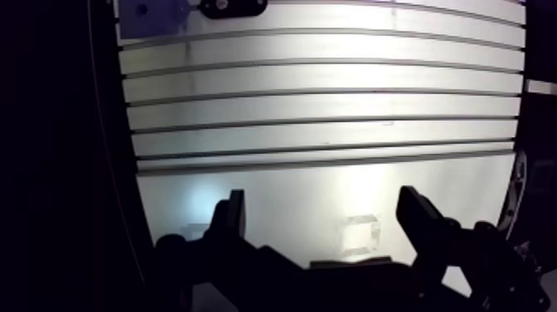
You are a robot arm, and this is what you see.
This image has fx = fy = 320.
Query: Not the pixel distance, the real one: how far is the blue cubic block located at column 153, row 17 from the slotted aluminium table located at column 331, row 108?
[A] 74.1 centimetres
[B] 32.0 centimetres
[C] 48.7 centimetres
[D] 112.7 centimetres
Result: B
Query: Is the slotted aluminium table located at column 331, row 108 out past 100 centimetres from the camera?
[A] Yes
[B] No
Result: B
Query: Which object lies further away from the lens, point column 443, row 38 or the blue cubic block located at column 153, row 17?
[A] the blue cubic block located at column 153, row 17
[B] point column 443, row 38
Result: B
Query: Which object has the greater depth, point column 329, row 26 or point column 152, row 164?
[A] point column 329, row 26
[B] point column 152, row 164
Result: B
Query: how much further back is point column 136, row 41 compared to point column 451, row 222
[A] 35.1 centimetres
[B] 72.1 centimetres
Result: A
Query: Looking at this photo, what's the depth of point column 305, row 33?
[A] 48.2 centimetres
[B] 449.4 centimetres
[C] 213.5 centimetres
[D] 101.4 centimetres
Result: A
